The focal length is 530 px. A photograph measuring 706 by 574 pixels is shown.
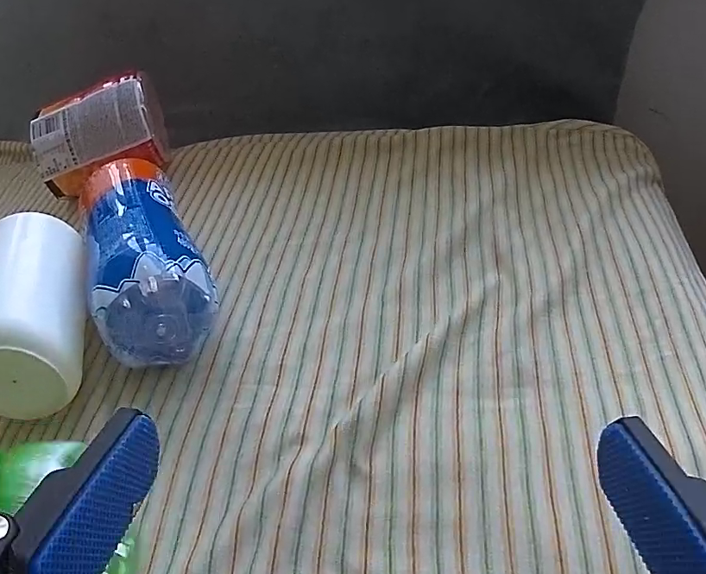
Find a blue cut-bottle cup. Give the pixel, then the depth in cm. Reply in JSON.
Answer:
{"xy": [147, 274], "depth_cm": 22.9}

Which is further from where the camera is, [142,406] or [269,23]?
[269,23]

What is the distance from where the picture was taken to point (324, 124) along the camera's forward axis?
1.512 ft

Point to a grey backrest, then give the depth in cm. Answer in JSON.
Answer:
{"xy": [285, 7], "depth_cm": 39.4}

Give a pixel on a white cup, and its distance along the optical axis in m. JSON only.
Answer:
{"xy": [22, 318], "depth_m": 0.214}

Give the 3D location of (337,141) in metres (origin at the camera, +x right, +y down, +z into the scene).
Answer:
(-0.013, -0.110, 0.395)

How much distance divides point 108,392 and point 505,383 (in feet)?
0.661

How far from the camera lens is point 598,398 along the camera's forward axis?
0.734ft

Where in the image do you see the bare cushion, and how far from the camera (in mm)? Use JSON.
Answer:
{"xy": [457, 326], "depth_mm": 266}

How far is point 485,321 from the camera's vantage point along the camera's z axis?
266 mm

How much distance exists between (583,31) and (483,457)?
1.144 ft

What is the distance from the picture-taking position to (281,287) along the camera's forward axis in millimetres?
301

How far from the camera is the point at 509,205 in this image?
325mm

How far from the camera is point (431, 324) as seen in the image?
0.270 meters

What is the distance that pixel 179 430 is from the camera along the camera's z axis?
237 mm

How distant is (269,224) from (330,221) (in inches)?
1.59

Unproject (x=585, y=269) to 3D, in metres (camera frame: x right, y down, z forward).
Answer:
(0.131, -0.009, 0.281)

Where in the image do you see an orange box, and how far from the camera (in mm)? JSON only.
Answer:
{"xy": [104, 132], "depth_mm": 349}

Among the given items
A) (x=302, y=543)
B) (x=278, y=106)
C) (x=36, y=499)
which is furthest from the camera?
(x=278, y=106)

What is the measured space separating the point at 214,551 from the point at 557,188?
11.53 inches

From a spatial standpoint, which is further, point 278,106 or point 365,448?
point 278,106

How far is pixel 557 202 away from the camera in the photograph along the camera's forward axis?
32.1cm
